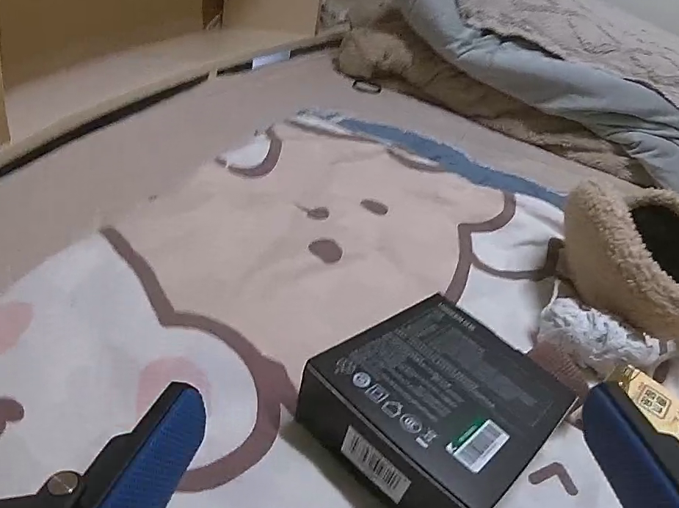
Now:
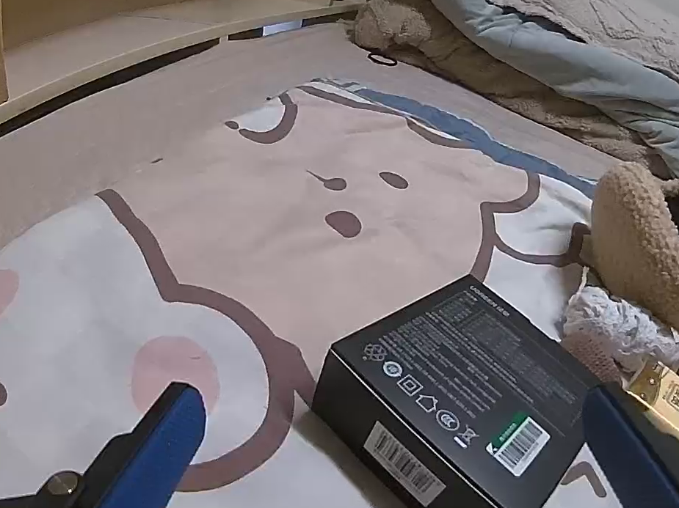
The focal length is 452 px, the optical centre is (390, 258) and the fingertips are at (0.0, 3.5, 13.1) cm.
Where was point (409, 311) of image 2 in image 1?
[379, 328]
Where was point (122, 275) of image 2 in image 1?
[125, 304]
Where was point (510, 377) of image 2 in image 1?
[472, 384]
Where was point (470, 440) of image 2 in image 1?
[431, 440]
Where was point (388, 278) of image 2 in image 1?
[367, 299]
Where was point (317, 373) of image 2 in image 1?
[298, 386]
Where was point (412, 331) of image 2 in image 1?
[381, 346]
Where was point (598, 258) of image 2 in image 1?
[573, 270]
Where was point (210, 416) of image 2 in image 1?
[208, 419]
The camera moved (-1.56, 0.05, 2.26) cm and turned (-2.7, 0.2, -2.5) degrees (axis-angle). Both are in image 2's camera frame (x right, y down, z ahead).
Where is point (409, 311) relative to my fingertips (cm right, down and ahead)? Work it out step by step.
Same point in image 1: (379, 328)
Lens distortion: small
Without the rotation = (379, 328) rotated by (2.7, -0.2, 2.5) degrees = (375, 306)
Disparity in x = 375 − 409 = -34 px
Pixels from centre = 375 − 390 = -15 px
Depth = (focal length × move right − pixels from centre × move ahead) ÷ disparity = (452 × (-1.56) − (-15) × 2.26) ÷ (-34) = (-705.12 − (-33.9)) ÷ (-34) = -671.22 ÷ (-34) = 19.7 cm
Right of the camera = (x − centre x) × depth ÷ focal length = (409 − 390) × 19.7 ÷ 452 = 0.8 cm
Down from the camera = (y − centre y) × depth ÷ focal length = (311 − 258) × 19.7 ÷ 452 = 2.3 cm
From the fingertips = (right, down, depth) − fingertips = (0.8, 2.3, 19.7) − (0.0, 3.5, 13.1) = (0.8, -1.2, 6.6) cm
Between the fingers? no
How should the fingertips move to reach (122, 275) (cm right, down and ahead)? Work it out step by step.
Same point in image 1: (125, 304)
Lens distortion: too large to triangulate
Estimated depth ≈ 19.5 cm
Right of the camera ≈ -13.2 cm
Down from the camera ≈ 0.8 cm
From the fingertips = (right, down, depth) − fingertips = (-13.2, 0.8, 19.5) − (0.0, 3.5, 13.1) = (-13.2, -2.7, 6.4) cm
Between the fingers? no
